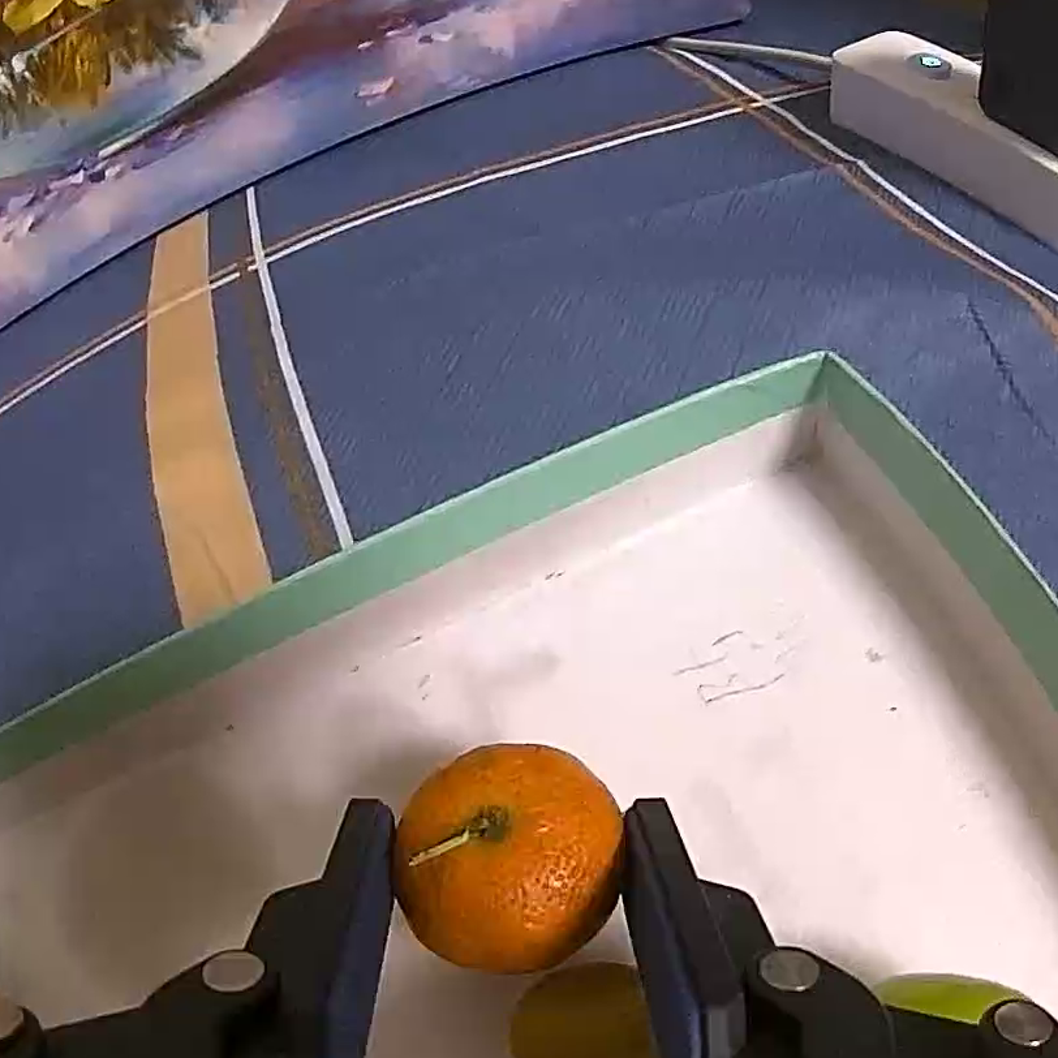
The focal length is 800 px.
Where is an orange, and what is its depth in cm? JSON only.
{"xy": [506, 847], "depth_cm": 10.8}
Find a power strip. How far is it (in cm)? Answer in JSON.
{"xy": [904, 94], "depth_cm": 20.5}
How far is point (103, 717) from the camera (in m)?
0.157
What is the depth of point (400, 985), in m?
0.136
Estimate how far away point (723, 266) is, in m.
0.206
